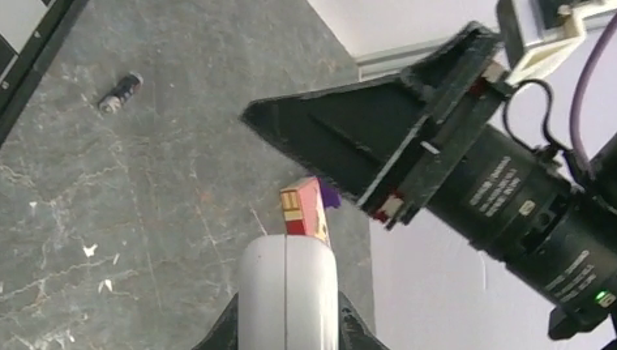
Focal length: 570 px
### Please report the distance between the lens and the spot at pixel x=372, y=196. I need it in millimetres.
From where the picture was taken, the spot at pixel x=372, y=196 is about 272 mm away.

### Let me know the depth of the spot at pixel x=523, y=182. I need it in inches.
The camera sees the spot at pixel x=523, y=182 at a depth of 11.0 in.

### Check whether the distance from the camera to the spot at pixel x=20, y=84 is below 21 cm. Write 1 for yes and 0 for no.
0

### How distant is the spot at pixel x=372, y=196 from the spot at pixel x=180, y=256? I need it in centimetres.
The spot at pixel x=180, y=256 and the spot at pixel x=372, y=196 sit about 19.1 cm from each other.

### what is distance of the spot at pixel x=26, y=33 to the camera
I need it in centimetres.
The distance between the lens and the spot at pixel x=26, y=33 is 28.2 cm.

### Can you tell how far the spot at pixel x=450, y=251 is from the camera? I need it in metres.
Seen from the camera, the spot at pixel x=450, y=251 lies at a depth of 0.867 m.

